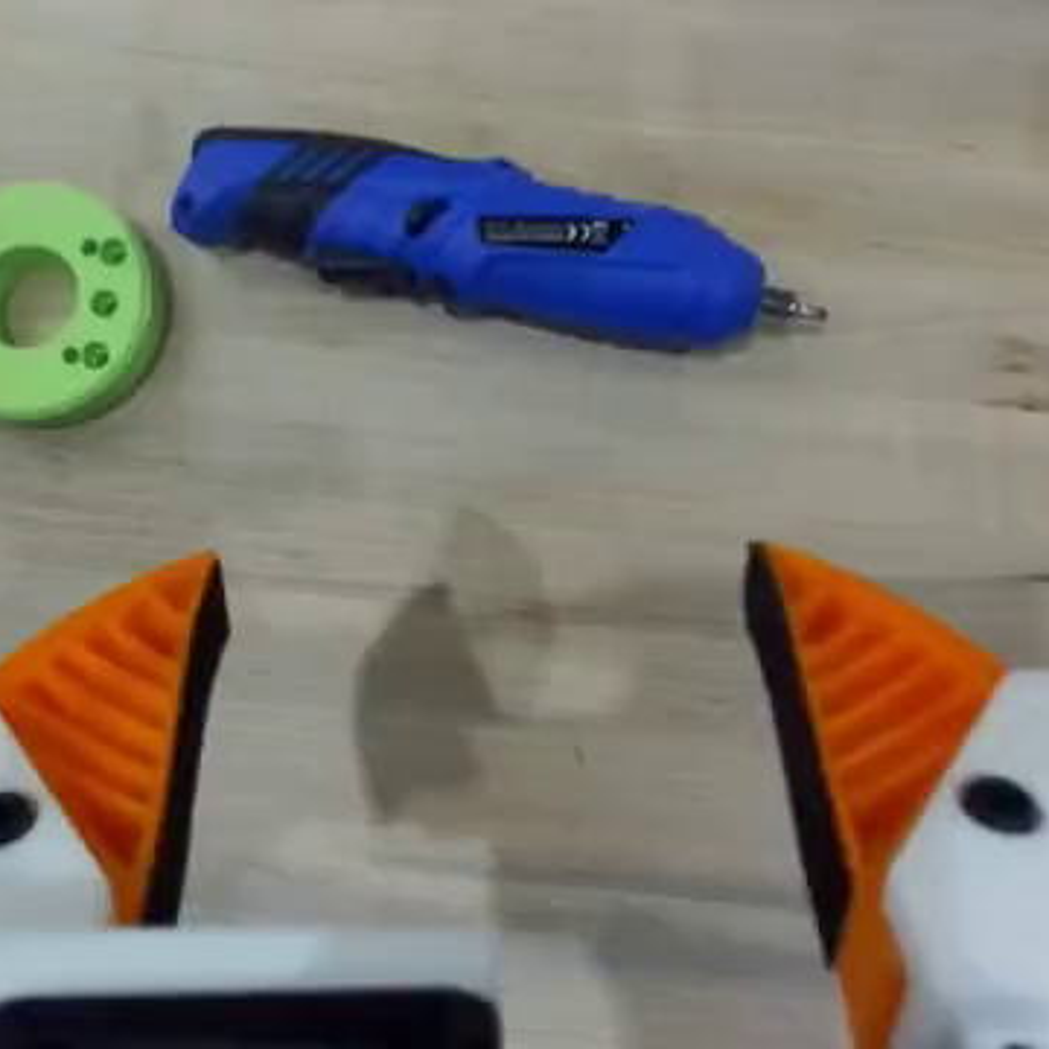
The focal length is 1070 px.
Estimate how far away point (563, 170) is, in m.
0.40
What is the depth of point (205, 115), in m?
0.41
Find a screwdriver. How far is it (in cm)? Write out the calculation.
Position in the image: (464, 237)
Edges: (181, 179), (802, 300)
Apparent size = sqrt((802 - 181)**2 + (300 - 179)**2) = 633 px
True size ~ 22.1 cm
Distance from the camera = focal length * true size / apparent size = 1070 * 22.1 / 633 = 37.4 cm
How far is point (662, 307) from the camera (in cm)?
34.6
